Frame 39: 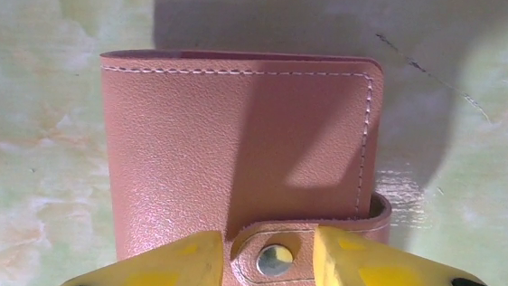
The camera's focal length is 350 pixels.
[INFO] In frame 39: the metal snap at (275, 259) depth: 0.092 m
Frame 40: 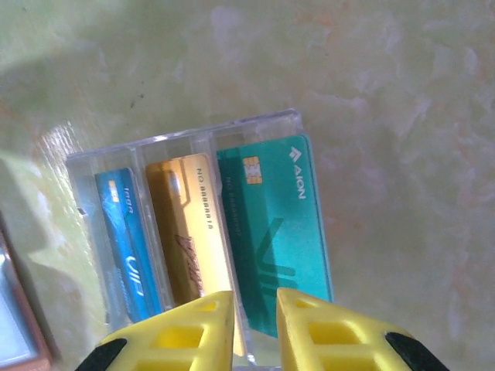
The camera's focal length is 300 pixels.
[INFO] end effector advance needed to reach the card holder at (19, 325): 0.059 m
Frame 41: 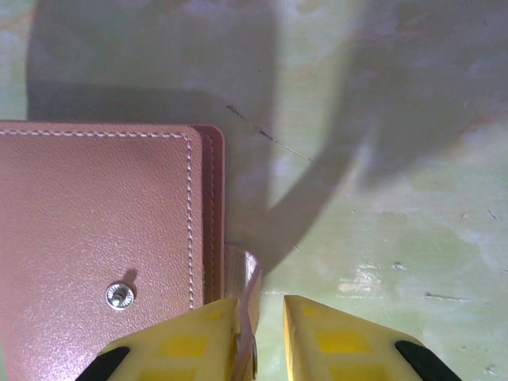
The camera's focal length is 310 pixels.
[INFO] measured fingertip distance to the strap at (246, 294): 0.011 m
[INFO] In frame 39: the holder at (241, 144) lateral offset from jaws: left: 0.007 m
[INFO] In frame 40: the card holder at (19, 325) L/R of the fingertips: left
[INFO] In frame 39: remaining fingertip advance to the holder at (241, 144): 0.007 m
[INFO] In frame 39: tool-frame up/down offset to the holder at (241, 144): up: 0.027 m
